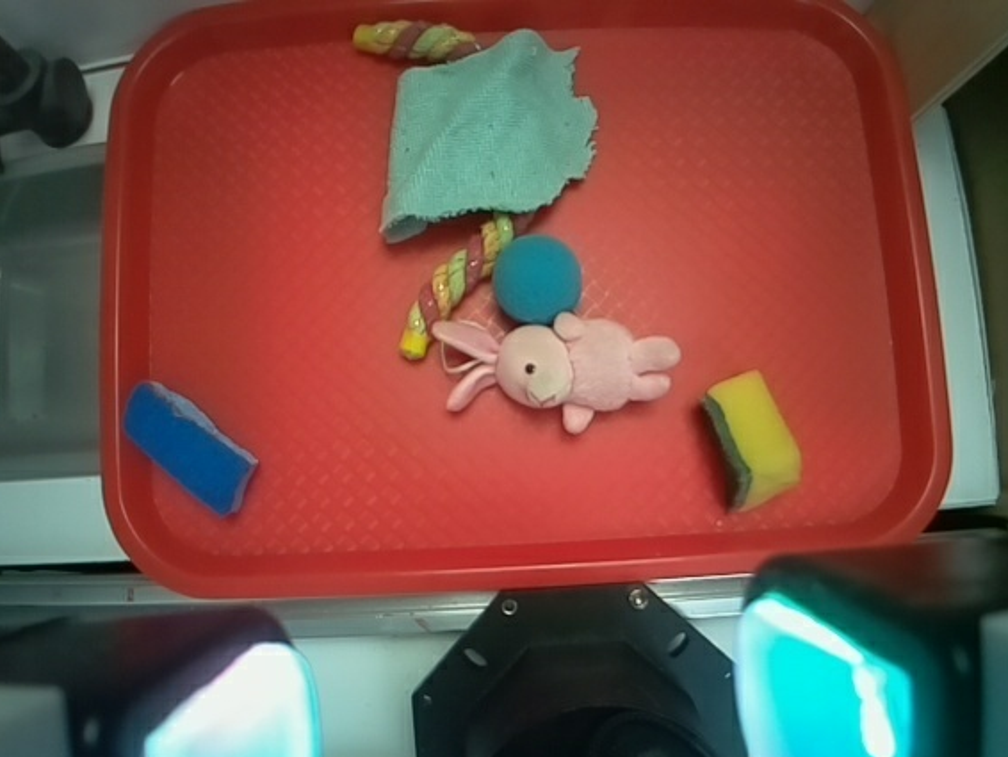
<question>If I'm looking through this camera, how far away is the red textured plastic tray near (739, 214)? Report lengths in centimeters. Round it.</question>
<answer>30 cm</answer>
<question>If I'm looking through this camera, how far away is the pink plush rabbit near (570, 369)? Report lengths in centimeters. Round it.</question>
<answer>28 cm</answer>
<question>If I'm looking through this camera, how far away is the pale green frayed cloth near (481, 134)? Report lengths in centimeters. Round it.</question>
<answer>27 cm</answer>
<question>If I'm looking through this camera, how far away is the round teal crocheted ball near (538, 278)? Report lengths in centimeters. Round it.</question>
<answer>28 cm</answer>
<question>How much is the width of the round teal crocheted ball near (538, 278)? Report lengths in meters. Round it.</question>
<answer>0.04 m</answer>
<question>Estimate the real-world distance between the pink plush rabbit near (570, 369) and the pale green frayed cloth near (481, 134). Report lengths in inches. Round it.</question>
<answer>5 in</answer>
